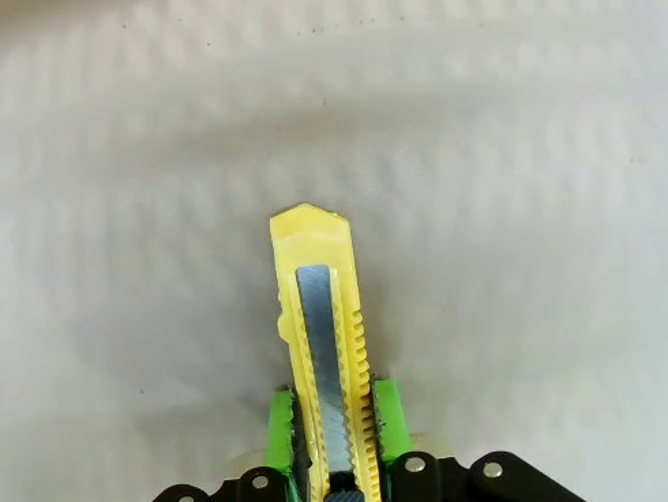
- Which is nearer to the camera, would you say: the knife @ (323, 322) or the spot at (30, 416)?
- the knife @ (323, 322)
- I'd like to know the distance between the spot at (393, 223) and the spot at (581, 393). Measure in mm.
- 97 millimetres
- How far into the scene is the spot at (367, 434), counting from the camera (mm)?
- 139 millimetres
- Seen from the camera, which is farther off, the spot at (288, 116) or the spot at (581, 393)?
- the spot at (581, 393)
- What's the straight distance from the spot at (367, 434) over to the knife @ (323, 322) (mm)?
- 37 millimetres
